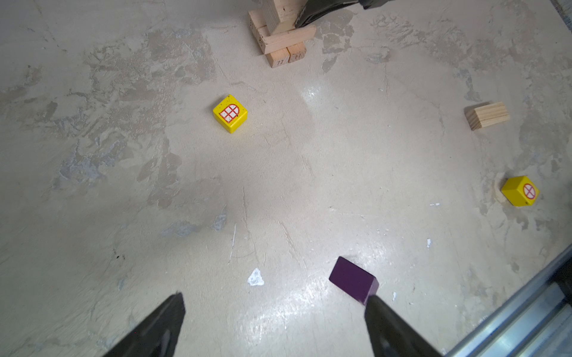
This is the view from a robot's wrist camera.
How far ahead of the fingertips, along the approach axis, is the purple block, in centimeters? 8.7
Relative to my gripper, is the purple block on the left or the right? right
